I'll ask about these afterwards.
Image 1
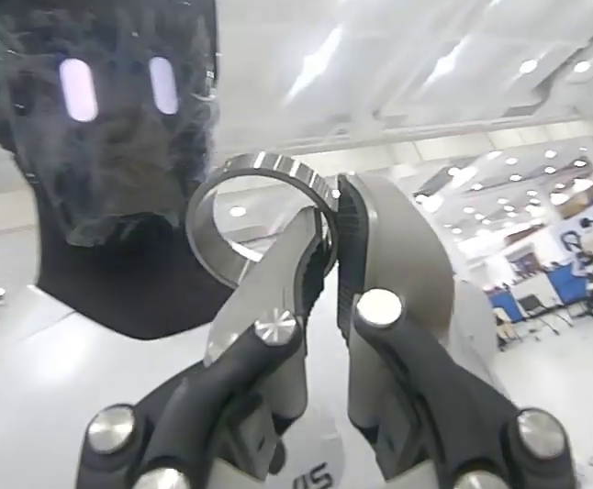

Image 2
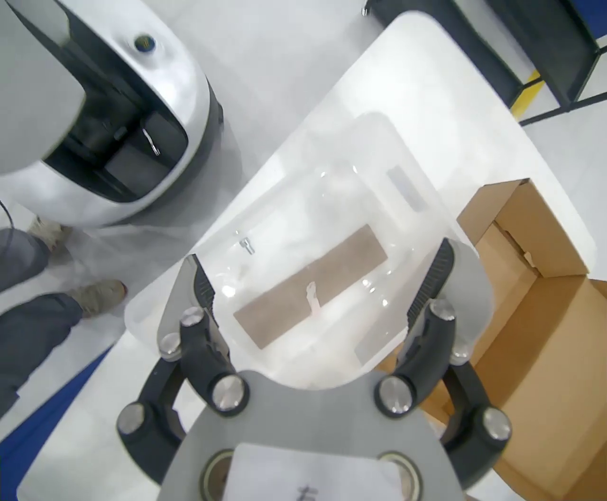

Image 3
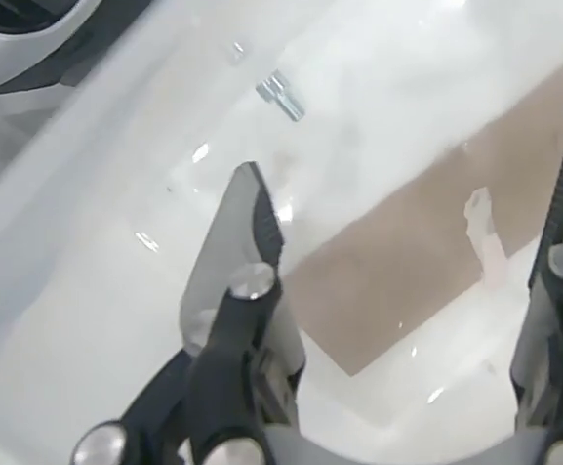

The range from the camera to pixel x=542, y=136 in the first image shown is 21 ft.
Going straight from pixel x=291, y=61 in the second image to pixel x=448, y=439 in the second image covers 4 ft.
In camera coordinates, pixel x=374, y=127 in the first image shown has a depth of 19 ft.
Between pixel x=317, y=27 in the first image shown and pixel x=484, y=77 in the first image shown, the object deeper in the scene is pixel x=484, y=77 in the first image shown.
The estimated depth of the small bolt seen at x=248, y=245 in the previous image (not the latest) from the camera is 1 ft.
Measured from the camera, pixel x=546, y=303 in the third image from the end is 19 ft away.
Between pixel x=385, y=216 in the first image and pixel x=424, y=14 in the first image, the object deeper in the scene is pixel x=424, y=14 in the first image.
